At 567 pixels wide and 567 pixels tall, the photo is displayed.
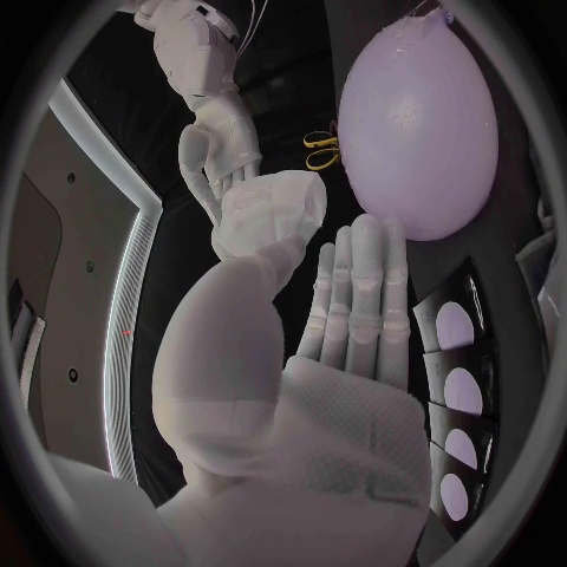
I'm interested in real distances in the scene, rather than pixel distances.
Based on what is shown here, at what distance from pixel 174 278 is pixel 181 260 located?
112 millimetres

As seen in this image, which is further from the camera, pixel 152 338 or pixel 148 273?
pixel 148 273

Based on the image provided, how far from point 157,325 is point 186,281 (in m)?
0.345

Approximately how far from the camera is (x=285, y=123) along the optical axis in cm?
95.4

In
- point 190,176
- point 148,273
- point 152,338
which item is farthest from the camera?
point 148,273

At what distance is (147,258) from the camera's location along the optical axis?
1.176m

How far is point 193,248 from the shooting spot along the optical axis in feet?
3.200

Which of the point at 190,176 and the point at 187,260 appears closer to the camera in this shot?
the point at 190,176

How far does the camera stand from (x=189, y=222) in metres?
1.088

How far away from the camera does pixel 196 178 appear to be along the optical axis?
142 millimetres

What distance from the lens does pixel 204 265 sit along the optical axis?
0.885 m

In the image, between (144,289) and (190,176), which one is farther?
(144,289)

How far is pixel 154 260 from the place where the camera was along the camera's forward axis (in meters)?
1.142

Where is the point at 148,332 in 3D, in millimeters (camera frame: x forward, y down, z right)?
(894, 281, -1000)

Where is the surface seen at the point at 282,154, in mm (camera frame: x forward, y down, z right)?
(942, -701, -17)

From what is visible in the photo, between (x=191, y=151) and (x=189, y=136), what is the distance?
0.67 inches

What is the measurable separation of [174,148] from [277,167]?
0.914 m

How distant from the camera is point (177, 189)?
1.296 meters

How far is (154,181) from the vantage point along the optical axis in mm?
1167

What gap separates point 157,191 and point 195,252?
3.419ft

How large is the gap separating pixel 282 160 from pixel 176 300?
100.3 centimetres

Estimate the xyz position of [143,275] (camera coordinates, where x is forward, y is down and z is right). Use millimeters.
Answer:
(1115, -62, -1288)

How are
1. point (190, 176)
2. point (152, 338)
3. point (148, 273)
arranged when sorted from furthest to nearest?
point (148, 273) > point (152, 338) > point (190, 176)
